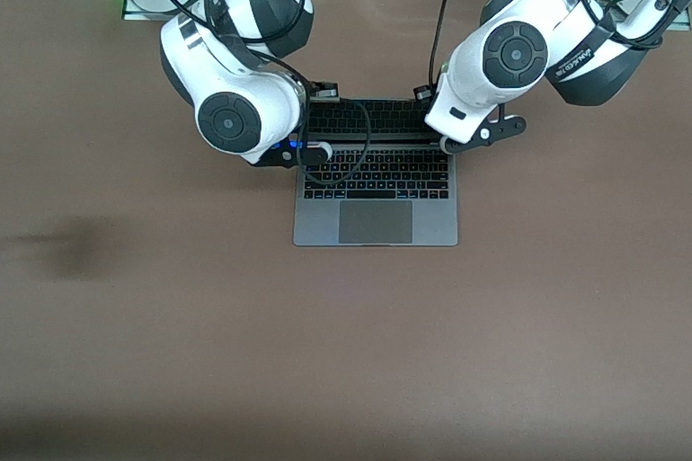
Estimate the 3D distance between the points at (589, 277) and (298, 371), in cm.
54.9
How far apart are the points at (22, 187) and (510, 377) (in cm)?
98.2
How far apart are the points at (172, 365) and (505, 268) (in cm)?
61.7
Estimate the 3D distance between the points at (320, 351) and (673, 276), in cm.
65.3
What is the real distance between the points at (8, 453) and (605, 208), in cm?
112.9
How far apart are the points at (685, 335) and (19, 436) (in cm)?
115.8
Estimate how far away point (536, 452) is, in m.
0.978
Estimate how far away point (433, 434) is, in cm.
98.7
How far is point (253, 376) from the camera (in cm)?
101.8
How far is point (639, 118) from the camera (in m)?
1.174
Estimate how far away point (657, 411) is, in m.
0.998
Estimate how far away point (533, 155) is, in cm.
115.1
